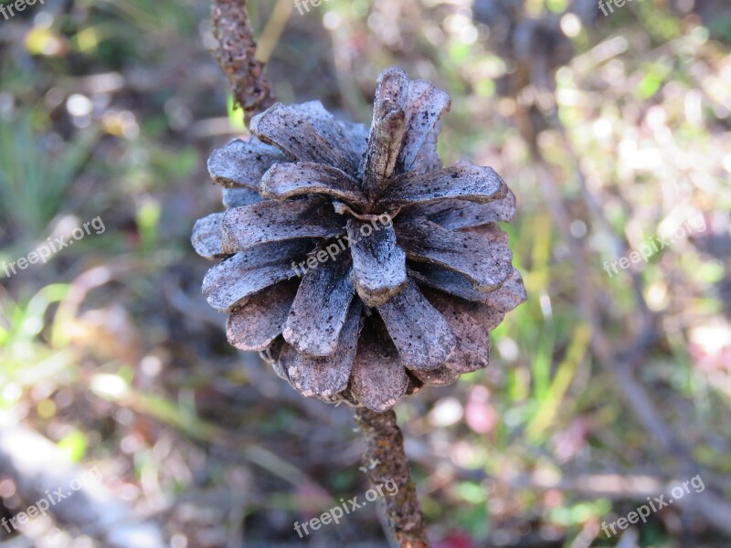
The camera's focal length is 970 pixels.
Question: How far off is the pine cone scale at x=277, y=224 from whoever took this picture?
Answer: 14.4 centimeters

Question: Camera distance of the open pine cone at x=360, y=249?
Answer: 14.1 centimeters

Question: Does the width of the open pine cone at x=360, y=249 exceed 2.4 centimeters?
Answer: Yes

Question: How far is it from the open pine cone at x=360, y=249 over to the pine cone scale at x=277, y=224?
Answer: 1.4 centimeters

